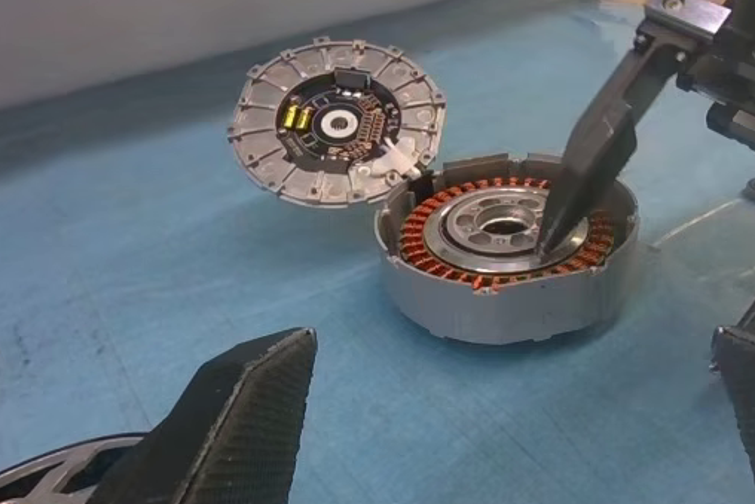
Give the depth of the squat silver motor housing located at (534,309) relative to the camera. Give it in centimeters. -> Somewhere near 18.8 cm.
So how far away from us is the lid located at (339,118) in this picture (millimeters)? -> Its depth is about 256 mm.
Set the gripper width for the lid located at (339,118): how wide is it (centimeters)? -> My estimate is 9.0 cm.
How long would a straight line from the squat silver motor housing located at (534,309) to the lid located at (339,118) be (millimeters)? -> approx 131 mm
